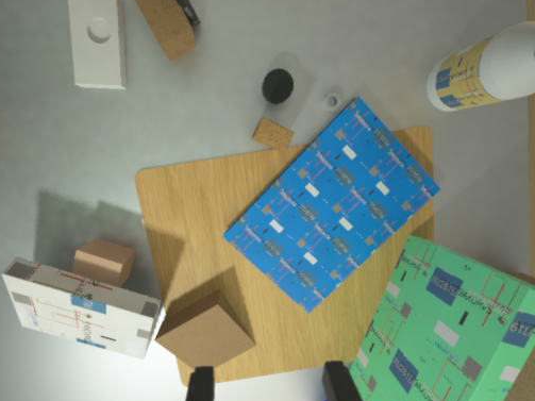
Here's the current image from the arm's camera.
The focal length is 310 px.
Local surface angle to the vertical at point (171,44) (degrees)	1°
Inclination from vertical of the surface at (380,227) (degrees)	90°
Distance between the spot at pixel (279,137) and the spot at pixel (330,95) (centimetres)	8.6 cm
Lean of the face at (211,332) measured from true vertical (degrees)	65°
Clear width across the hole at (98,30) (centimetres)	2.2 cm
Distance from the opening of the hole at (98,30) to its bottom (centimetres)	0.5 cm
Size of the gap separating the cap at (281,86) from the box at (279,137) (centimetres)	2.3 cm
